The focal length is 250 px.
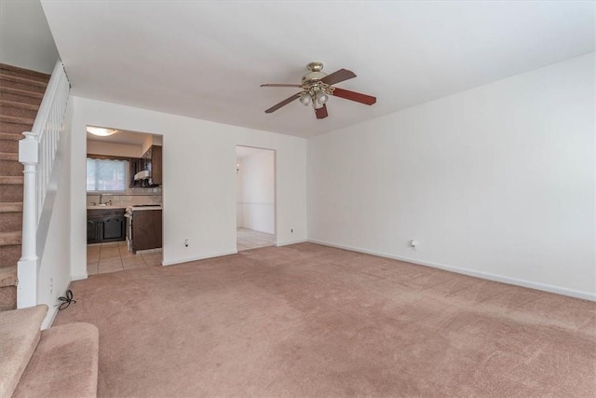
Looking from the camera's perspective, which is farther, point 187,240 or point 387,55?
point 187,240

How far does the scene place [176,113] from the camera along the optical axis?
13.9 feet

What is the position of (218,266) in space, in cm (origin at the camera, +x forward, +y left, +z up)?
(409, 128, -108)

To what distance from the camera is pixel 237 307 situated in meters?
2.53

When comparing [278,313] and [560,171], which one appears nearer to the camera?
[278,313]

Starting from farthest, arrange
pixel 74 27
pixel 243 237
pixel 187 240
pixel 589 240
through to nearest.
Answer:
pixel 243 237, pixel 187 240, pixel 589 240, pixel 74 27

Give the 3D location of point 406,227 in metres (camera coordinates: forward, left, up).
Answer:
(4.24, -1.81, -0.48)

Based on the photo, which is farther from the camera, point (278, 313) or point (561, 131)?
point (561, 131)

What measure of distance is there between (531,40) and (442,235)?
2.46 m

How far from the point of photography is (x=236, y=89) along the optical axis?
3338 mm

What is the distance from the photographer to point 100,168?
21.0 feet

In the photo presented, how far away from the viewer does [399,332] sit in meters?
2.05

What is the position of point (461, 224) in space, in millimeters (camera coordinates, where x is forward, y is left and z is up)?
(3594, -2304, -354)

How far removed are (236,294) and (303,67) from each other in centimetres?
261

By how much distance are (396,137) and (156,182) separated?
4788 millimetres

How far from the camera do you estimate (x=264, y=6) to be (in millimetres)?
1922

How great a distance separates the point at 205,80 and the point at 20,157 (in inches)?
79.3

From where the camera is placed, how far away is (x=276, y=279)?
3404 millimetres

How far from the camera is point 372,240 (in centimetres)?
477

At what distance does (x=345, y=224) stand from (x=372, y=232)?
672 millimetres

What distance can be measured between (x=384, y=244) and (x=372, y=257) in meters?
0.31

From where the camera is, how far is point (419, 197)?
4.05 meters

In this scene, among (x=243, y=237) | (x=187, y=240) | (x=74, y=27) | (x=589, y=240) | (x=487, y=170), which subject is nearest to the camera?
(x=74, y=27)
